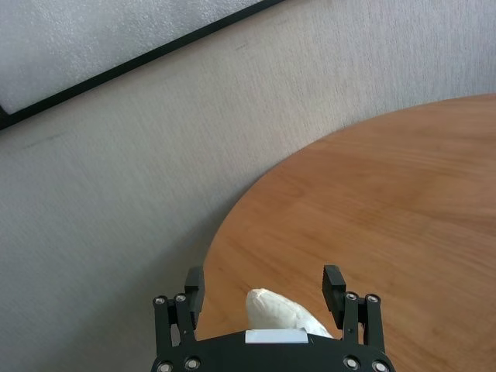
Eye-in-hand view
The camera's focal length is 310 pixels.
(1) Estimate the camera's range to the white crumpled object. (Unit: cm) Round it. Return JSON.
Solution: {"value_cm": 25}
